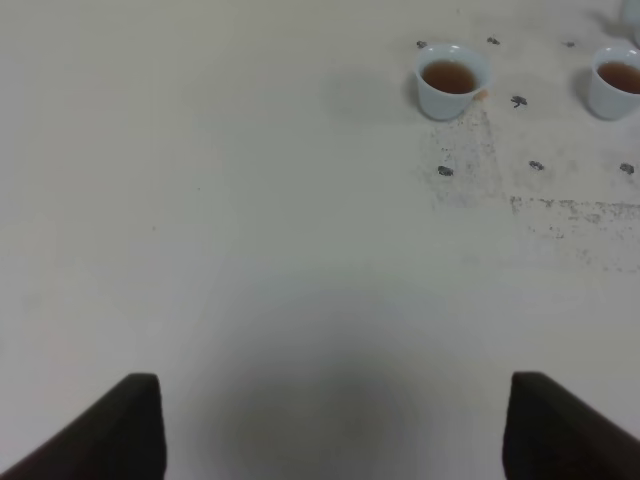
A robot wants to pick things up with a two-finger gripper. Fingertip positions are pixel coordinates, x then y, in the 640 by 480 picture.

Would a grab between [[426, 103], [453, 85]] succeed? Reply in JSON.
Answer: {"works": false, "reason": "too_narrow"}

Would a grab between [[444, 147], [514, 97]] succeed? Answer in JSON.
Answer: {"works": false, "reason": "slips"}

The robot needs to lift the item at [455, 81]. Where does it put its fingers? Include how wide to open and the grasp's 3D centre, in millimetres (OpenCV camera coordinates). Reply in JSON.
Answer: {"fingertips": [[395, 84], [494, 108]], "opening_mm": 80, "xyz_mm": [94, -117, 482]}

